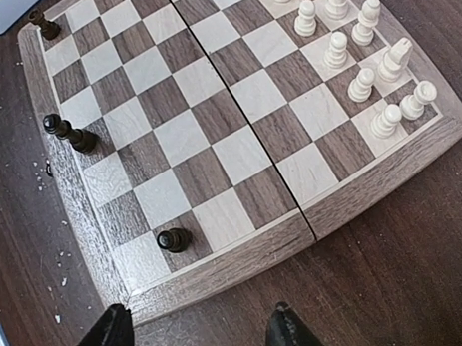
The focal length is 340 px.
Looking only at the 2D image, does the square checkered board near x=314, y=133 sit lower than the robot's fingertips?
No.
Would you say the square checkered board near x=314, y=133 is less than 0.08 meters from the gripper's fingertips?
No.
